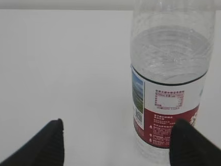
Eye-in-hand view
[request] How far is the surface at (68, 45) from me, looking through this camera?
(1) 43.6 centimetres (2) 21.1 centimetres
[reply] 1
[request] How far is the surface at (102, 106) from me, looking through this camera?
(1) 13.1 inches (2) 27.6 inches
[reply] 1
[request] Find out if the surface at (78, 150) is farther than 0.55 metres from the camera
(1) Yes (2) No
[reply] 2
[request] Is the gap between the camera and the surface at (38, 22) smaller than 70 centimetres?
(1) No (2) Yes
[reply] 2
